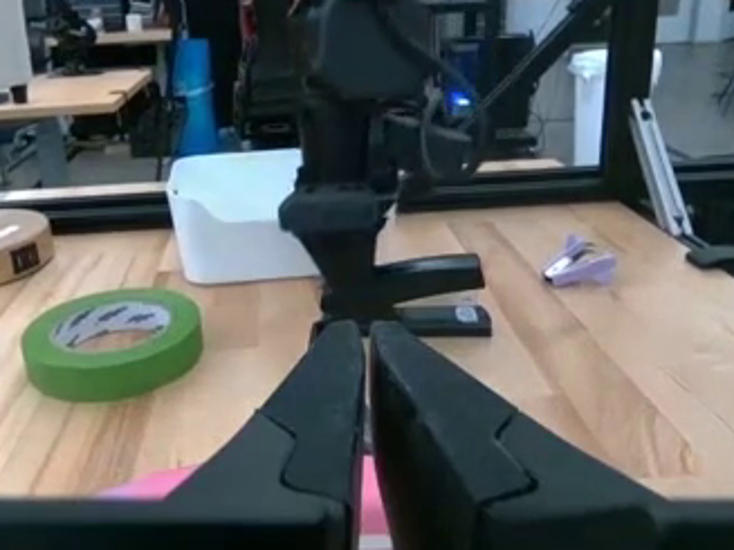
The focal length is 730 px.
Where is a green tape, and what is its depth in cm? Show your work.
Pixel: (75, 373)
Edges: (25, 363), (201, 328)
Span in pixels = sqrt((201 - 25)**2 + (363 - 328)**2) = 179 px
Physical span ~ 11.4 cm
Depth = focal length * physical span / span in pixels = 730 * 11.4 / 179 = 46.5 cm
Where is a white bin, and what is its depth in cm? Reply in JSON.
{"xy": [230, 189], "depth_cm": 69.6}
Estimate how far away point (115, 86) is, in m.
2.237
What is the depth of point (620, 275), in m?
0.596
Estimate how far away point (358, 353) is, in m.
0.093
